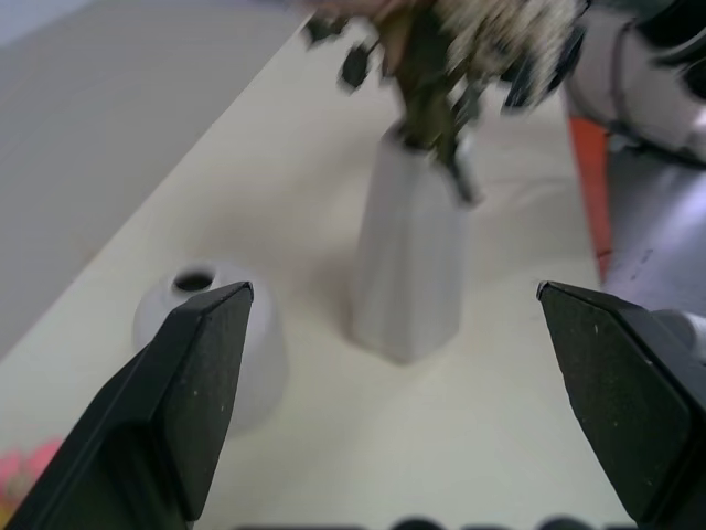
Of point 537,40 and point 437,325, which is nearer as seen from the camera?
point 537,40

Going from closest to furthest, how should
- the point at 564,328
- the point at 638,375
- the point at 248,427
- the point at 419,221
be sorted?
the point at 638,375 → the point at 564,328 → the point at 419,221 → the point at 248,427

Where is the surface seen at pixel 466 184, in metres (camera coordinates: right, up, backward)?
(0.049, 0.036, -0.189)

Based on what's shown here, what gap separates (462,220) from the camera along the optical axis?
21.4 centimetres

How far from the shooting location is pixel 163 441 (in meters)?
0.06

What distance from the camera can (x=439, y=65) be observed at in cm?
16.4

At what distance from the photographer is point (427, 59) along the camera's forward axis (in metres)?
0.17

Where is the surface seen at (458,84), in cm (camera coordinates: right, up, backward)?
(4.0, 7.1, -16.8)

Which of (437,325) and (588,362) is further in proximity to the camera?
(437,325)

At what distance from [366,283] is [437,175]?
0.258 feet

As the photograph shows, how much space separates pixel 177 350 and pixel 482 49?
0.15 m

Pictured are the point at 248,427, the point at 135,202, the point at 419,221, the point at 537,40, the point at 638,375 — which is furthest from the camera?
the point at 135,202

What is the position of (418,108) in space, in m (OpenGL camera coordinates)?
(0.026, 0.064, -0.176)

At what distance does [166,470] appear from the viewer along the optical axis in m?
0.06

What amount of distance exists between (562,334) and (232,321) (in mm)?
70

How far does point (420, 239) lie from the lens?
0.687 ft

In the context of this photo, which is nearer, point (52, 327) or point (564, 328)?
point (564, 328)

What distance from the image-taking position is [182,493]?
0.212ft

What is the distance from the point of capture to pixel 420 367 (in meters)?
0.28

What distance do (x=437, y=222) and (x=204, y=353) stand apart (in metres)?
0.15

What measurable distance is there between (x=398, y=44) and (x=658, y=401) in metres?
0.15

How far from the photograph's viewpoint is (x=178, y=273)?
0.20 meters

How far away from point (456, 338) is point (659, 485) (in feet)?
0.74
